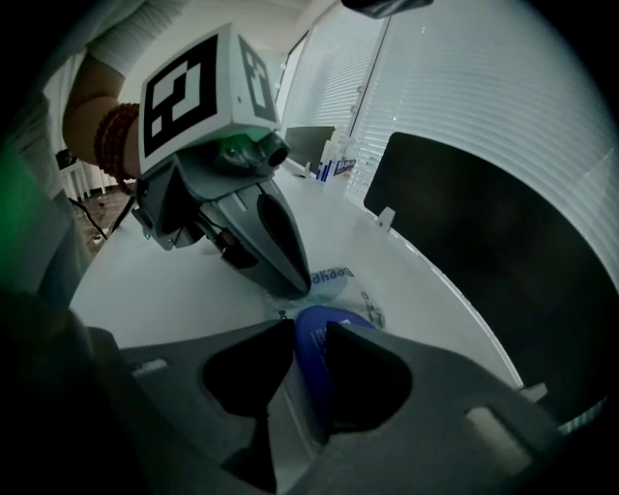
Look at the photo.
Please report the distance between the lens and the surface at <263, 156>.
4.3 in
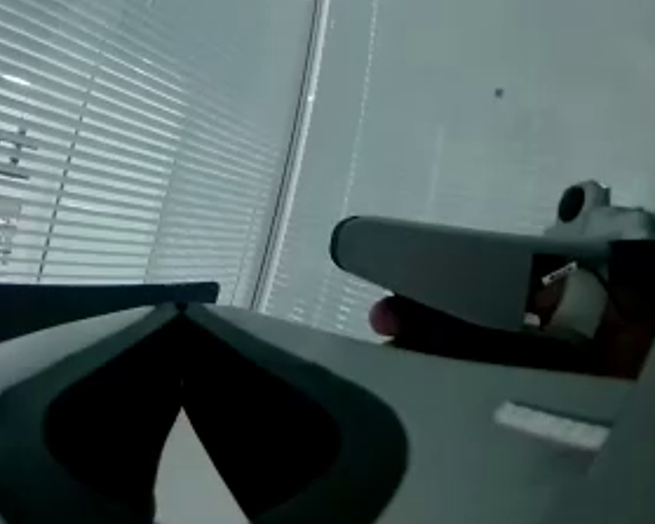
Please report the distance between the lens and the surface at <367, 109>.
32.3 in
